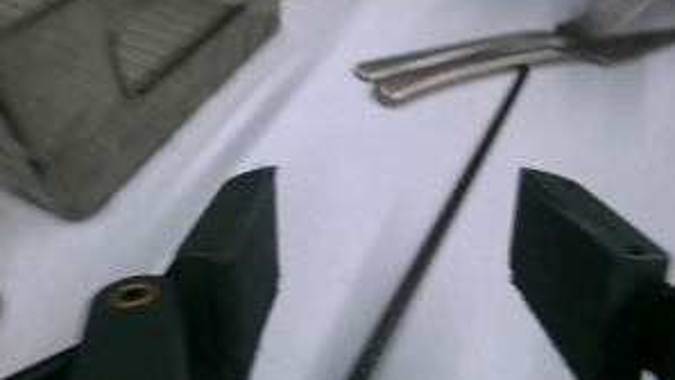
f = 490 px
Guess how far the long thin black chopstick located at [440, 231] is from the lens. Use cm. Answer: Somewhere near 18.7 centimeters.
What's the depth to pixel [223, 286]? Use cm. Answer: I'd estimate 7.1 centimeters.
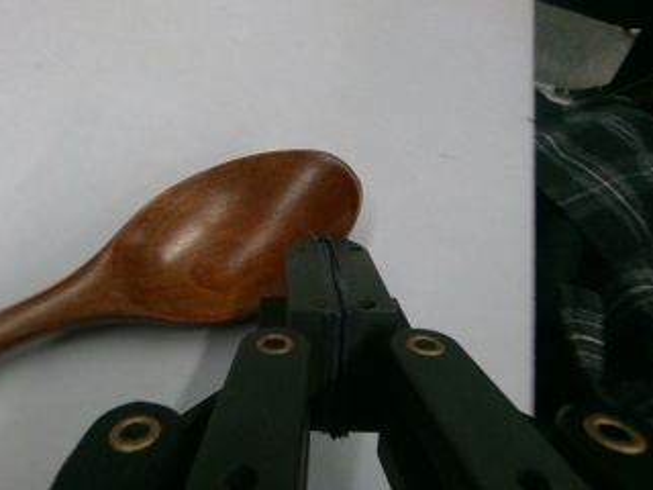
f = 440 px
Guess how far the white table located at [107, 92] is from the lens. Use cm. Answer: Somewhere near 14.0 centimeters.
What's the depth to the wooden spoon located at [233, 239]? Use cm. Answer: I'd estimate 9.6 centimeters.
